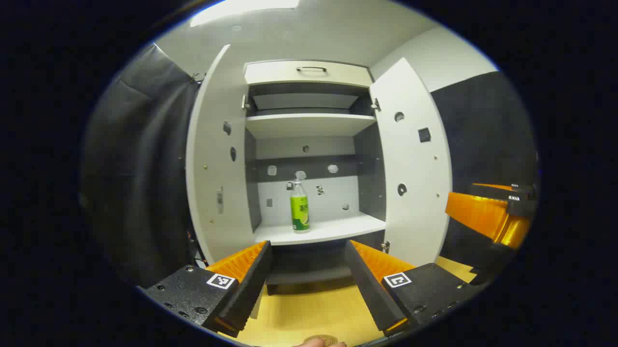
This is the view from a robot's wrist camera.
Checking the surface at x=417, y=91 against the open cabinet near x=309, y=125, the farther from the camera turns out to be the open cabinet near x=309, y=125.
Relative to the camera, the bottle near x=299, y=208 sits at a depth of 49 cm.
The bottle near x=299, y=208 and the open cabinet near x=309, y=125 are 35 cm apart.
The surface at x=270, y=184 sits 69 cm from the camera.
From where the picture was taken, the surface at x=415, y=113 is about 29 cm away.
